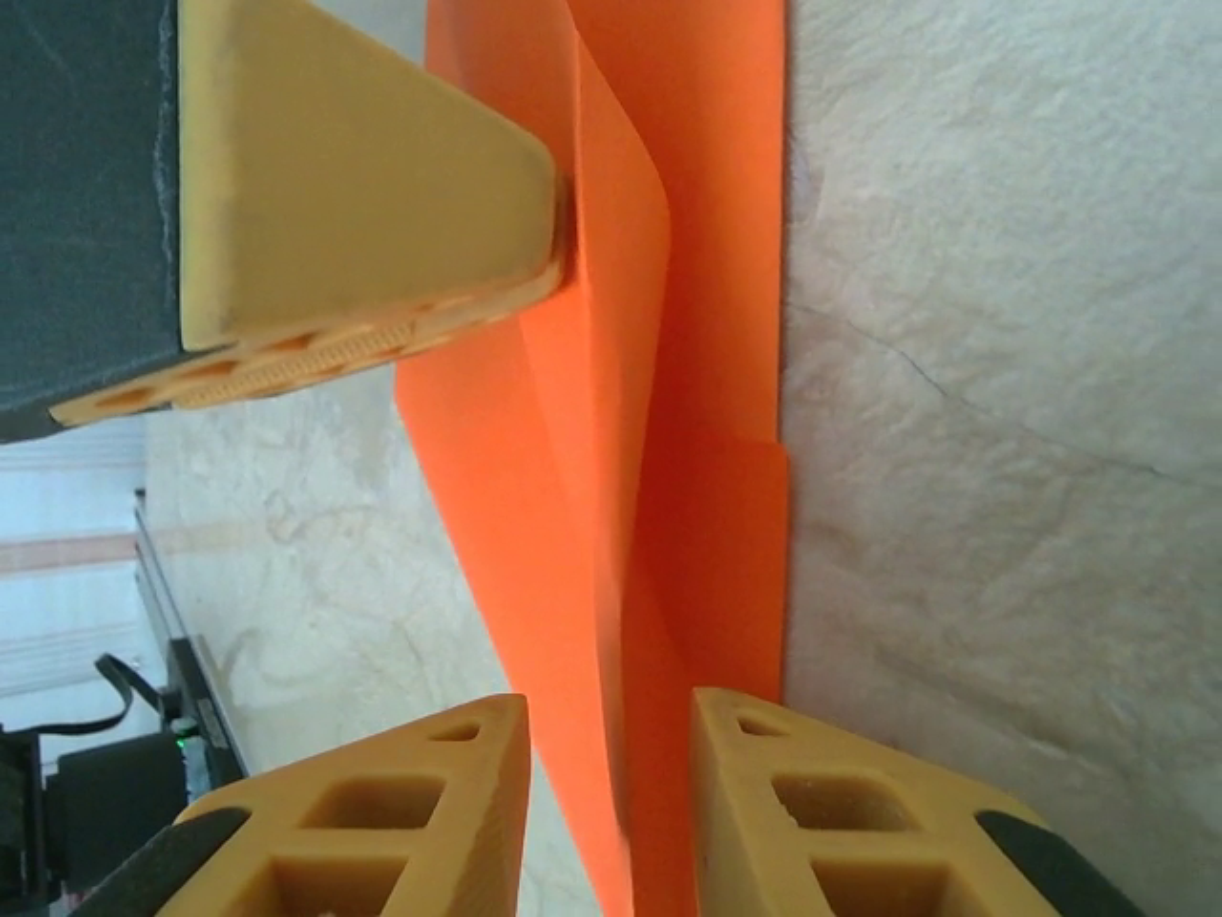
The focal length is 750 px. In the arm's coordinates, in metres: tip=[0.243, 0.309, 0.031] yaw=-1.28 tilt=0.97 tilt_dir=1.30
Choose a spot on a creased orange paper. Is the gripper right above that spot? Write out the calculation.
Creased orange paper: pixel (613, 587)
Where the gripper would land: (641, 716)
Error right in the picture ≈ -0.005 m
Error up in the picture ≈ 0.016 m
Picture right, in the arm's axes = (cos(yaw), sin(yaw)) = (cos(-1.28), sin(-1.28)) = (0.287, -0.958)
Picture up, in the arm's axes = (-sin(yaw), cos(yaw)) = (0.958, 0.287)
Move = error right × picture right + error up × picture up = -0.005 × (0.287, -0.958) + 0.016 × (0.958, 0.287) = (0.014, 0.009) m
Target = tip + move = (0.243, 0.309) + (0.014, 0.009) = (0.257, 0.318) m
Distance to move = √(0.014² + 0.009²) = 0.017 m
Lined up (within 0.02 m)? 0.017 < 0.02, so yes
